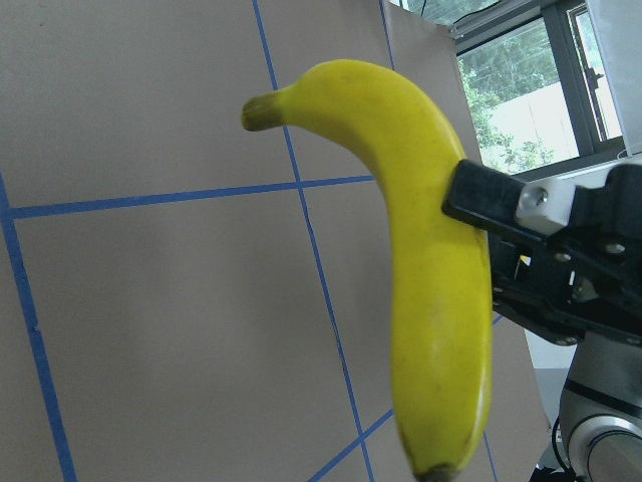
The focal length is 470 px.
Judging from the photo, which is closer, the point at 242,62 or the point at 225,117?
the point at 225,117

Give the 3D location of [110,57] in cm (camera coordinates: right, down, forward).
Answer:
(-22.9, -20.2, 50.7)

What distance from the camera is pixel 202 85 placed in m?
0.597

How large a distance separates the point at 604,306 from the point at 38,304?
16.93 inches

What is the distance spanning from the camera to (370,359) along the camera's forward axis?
2.505 ft

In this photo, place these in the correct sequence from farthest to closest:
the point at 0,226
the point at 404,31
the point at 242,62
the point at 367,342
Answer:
the point at 404,31, the point at 367,342, the point at 242,62, the point at 0,226

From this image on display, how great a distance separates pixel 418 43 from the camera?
3.701 feet

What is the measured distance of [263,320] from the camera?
1.983 feet

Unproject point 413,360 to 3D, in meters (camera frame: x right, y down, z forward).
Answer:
(0.033, 0.042, 0.165)

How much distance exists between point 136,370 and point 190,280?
113 millimetres

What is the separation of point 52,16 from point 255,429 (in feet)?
1.648

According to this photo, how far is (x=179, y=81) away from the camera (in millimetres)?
571

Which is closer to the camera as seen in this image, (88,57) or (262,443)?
(88,57)

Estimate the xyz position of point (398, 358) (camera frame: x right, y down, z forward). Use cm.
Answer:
(2.8, 4.2, 16.9)

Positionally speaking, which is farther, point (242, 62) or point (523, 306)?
point (242, 62)

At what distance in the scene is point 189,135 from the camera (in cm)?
56.8

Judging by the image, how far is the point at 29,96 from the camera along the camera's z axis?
1.435ft

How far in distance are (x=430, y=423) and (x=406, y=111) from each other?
0.119 m

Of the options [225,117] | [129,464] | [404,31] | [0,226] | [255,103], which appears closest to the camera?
[255,103]

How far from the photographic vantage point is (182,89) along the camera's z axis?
0.572 meters

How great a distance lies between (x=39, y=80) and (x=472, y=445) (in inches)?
19.15

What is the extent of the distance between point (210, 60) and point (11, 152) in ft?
0.936

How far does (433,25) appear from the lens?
48.02 inches
